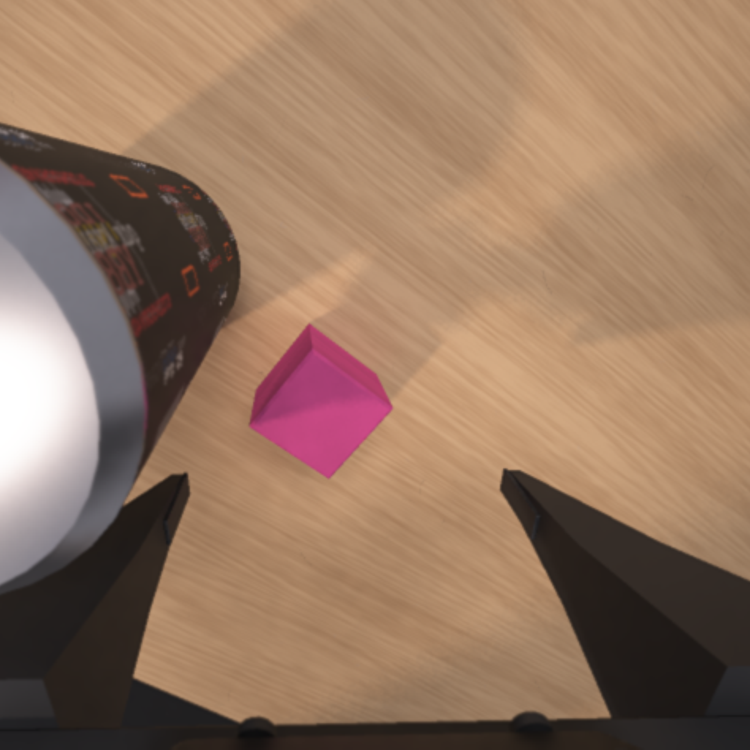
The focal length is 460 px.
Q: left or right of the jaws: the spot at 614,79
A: Right.
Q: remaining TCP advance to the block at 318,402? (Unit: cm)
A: Approximately 2.6 cm.
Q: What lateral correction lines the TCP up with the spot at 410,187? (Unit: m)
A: 0.026 m to the right.
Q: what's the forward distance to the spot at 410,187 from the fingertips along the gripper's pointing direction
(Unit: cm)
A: Approximately 6.4 cm.
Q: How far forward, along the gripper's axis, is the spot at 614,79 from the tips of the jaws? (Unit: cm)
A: Approximately 6.7 cm.
